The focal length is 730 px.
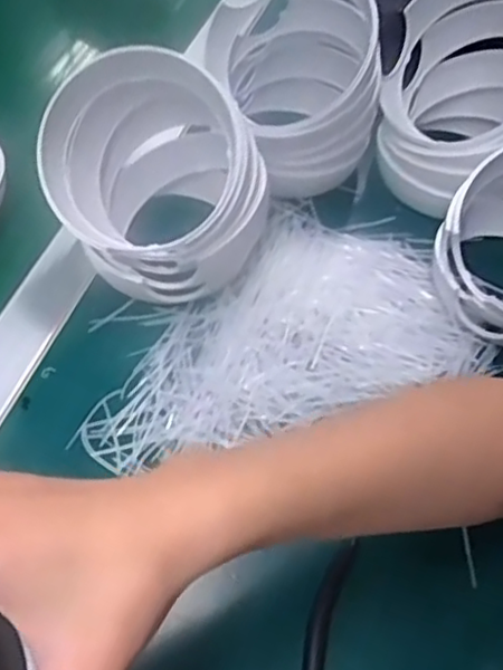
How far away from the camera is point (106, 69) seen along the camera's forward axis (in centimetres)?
42.4

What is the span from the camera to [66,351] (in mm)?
451

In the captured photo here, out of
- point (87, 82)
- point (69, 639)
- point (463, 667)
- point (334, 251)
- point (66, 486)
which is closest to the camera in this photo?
point (69, 639)

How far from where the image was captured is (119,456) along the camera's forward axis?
407 mm

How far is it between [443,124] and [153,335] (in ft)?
1.003

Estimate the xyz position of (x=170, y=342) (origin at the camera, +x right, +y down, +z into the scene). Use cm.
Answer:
(-5.1, 0.5, 45.5)

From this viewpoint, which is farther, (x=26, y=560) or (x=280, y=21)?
(x=280, y=21)

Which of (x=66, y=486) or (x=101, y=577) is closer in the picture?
(x=101, y=577)

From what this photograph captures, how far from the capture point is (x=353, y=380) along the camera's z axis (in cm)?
44.5

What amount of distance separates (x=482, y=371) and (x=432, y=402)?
14.7cm

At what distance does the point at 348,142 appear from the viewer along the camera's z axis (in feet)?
1.710

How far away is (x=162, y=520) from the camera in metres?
0.238

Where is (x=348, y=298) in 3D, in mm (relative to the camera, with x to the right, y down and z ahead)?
(62, -23, 478)

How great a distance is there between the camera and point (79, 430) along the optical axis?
418mm

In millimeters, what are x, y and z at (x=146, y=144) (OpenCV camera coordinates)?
(-72, -129, 506)

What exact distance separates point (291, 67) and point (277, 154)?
0.108 meters

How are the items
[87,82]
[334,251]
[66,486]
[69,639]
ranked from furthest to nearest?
[334,251] → [87,82] → [66,486] → [69,639]

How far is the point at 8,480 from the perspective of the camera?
0.241 meters

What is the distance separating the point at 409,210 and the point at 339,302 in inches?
4.64

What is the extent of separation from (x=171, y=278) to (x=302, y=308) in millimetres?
85

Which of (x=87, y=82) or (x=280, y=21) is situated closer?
(x=87, y=82)

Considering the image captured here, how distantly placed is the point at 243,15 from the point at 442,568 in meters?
0.395

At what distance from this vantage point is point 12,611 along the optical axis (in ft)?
0.696
